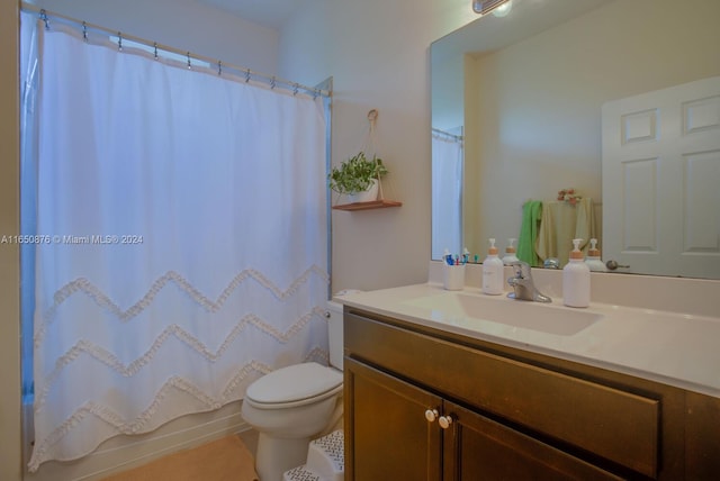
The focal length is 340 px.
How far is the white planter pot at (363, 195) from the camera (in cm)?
171.5
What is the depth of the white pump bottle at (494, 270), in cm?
119.7
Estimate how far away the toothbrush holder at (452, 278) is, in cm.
132.1
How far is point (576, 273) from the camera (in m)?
0.985
